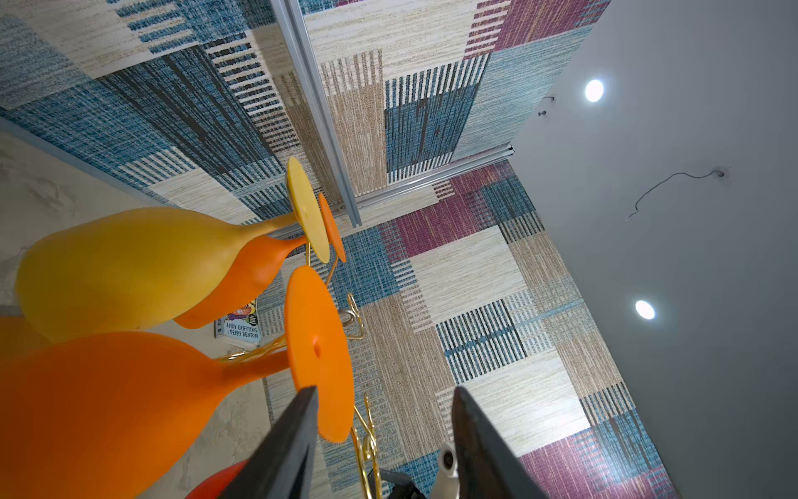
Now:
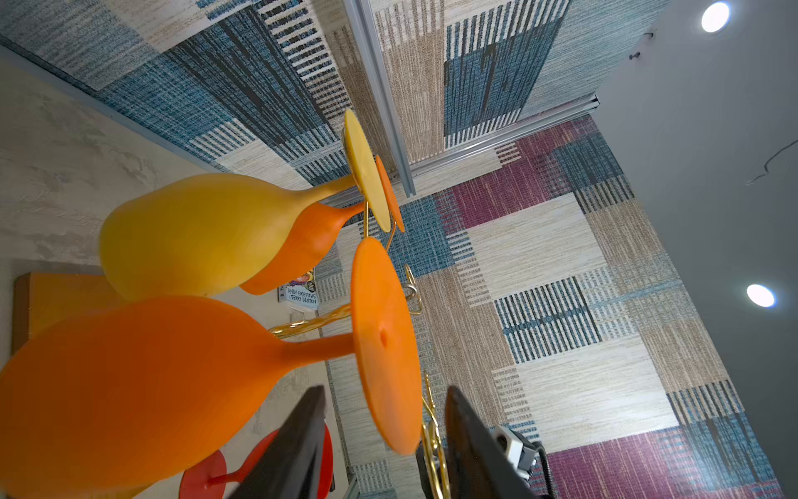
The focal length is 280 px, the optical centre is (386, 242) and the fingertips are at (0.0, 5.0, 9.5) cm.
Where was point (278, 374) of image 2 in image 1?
[218, 396]
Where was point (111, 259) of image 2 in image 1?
[29, 297]
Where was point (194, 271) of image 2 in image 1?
[126, 305]
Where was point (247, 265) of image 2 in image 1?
[185, 298]
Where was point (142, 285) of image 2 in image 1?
[66, 320]
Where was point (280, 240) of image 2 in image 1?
[221, 272]
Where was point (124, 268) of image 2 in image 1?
[45, 305]
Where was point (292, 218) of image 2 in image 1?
[235, 251]
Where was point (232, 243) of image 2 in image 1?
[168, 277]
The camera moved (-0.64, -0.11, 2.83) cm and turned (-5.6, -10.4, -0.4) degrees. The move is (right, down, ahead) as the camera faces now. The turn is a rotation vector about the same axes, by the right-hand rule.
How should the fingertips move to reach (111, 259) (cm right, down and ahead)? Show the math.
Same point in image 1: (29, 297)
Lens distortion: small
Without the rotation = (29, 297) rotated by (5.6, 10.4, 0.4) degrees = (141, 260)
Parallax in x = 141 - 111 = 30 px
Pixels from centre = 141 - 386 = -245 px
Depth = (focal length × move right - pixels from centre × move ahead) / parallax = (280 × (-0.64) - (-245) × 2.83) / 30 = (-179.2 - (-693.35)) / 30 = 514.15 / 30 = 17.1 cm
Right of the camera = (x - centre x) × depth / focal length = (111 - 386) × 17.1 / 280 = -16.8 cm
Down from the camera = (y - centre y) × depth / focal length = (259 - 242) × 17.1 / 280 = 1.0 cm
Offset = (right, down, depth) - fingertips = (-16.8, 1.0, 17.1) - (0.0, 5.0, 9.5) = (-16.8, -4.0, 7.6) cm
If I closed now, would that point be between the fingertips? no
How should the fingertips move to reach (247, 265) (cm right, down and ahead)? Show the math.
Same point in image 1: (185, 298)
Lens distortion: small
Without the rotation = (185, 298) rotated by (5.6, 10.4, 0.4) degrees = (256, 265)
Parallax in x = 256 - 247 = 9 px, too small to triangulate
Estimated depth ≈ 18.4 cm
Right of the camera = (x - centre x) × depth / focal length = (247 - 386) × 18.4 / 280 = -9.1 cm
Down from the camera = (y - centre y) × depth / focal length = (265 - 242) × 18.4 / 280 = 1.5 cm
Offset = (right, down, depth) - fingertips = (-9.1, 1.5, 18.4) - (0.0, 5.0, 9.5) = (-9.1, -3.5, 8.9) cm
If I closed now, would that point be between the fingertips? no
